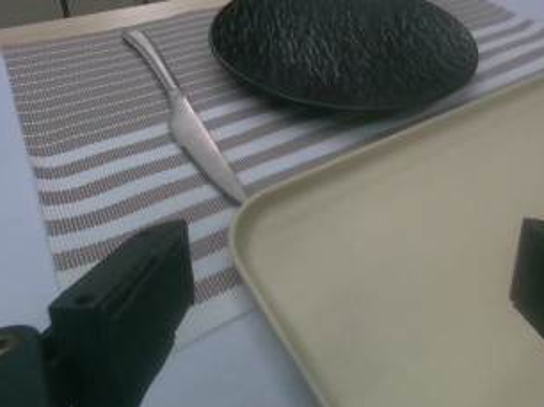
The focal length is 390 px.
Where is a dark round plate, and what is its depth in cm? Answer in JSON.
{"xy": [336, 54], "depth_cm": 30.7}
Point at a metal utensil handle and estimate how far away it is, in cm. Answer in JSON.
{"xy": [136, 38], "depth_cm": 31.5}
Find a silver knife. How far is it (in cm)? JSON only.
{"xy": [187, 128], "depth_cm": 24.7}
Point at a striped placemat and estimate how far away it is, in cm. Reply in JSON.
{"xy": [120, 180], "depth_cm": 21.9}
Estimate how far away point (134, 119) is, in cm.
25.5
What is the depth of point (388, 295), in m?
0.183
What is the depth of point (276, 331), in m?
0.156
